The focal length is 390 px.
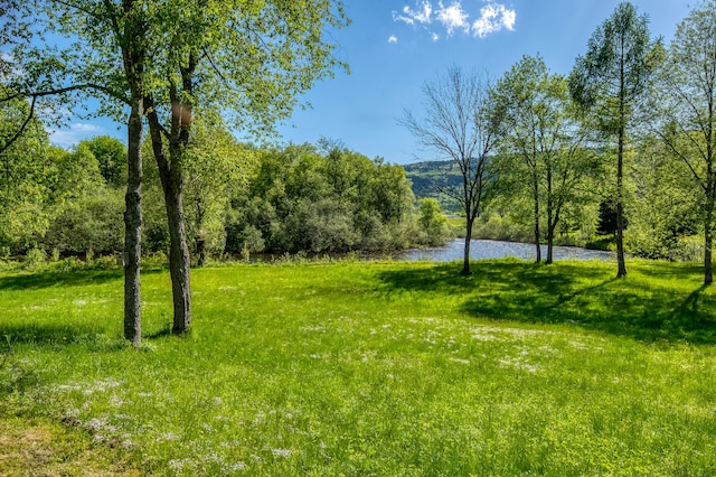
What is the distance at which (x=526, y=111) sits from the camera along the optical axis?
132 ft

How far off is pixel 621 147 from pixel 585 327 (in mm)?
18638

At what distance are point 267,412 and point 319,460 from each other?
224cm

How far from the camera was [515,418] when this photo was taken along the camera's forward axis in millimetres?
8930

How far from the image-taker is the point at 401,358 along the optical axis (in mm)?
13984

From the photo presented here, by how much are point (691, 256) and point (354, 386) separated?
56.4 metres

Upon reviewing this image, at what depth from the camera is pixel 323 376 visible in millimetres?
11539

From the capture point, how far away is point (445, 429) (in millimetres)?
8133

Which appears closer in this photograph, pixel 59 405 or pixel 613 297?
pixel 59 405

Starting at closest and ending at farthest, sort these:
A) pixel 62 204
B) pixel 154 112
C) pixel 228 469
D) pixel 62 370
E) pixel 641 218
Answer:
pixel 228 469 < pixel 62 370 < pixel 154 112 < pixel 62 204 < pixel 641 218

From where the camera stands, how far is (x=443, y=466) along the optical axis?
6.64 metres

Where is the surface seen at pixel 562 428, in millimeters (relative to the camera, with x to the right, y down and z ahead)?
(4462, 4144, 8430)

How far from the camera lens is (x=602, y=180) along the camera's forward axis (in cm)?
3553

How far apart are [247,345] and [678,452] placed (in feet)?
42.3

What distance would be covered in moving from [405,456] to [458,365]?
7.07 meters

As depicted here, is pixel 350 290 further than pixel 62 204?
Yes

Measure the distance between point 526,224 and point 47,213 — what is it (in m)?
44.4

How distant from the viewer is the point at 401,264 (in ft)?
143

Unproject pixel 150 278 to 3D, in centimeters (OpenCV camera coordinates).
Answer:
(-1858, 356, 3453)

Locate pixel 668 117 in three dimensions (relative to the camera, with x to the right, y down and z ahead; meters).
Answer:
(23.29, -9.11, 28.94)

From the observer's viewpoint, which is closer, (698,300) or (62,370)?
(62,370)

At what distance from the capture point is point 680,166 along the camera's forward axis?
29.1 meters

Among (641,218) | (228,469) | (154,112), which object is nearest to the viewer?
(228,469)
